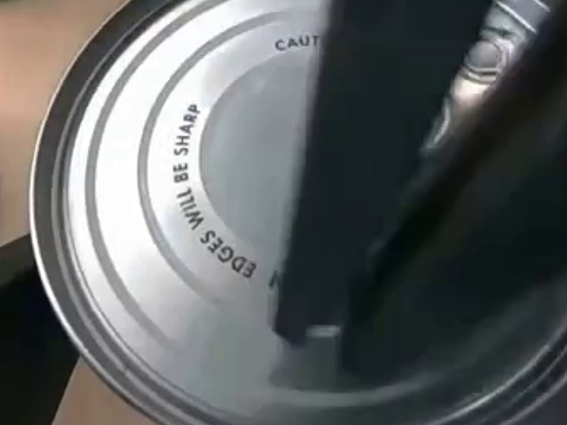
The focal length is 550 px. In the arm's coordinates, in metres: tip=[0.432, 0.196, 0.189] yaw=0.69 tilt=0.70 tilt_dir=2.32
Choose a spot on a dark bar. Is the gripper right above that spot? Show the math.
Dark bar: pixel (401, 77)
Where the gripper would land: (320, 229)
Error right in the picture: about 0.004 m
Error up in the picture: about 0.000 m
Picture right, in the arm's axes = (cos(yaw), sin(yaw)) = (cos(0.69), sin(0.69)) = (0.771, 0.637)
Picture up, in the arm's axes = (-sin(yaw), cos(yaw)) = (-0.637, 0.771)
Move = error right * picture right + error up * picture up = 0.004 * (0.771, 0.637) + 0.000 * (-0.637, 0.771) = (0.003, 0.003) m
Goal = tip + move = (0.432, 0.196) + (0.003, 0.003) = (0.435, 0.199) m
Length of the move = sqrt(0.003^2 + 0.003^2) = 0.004 m
Lined up (within 0.02 m)? 0.004 < 0.02, so yes
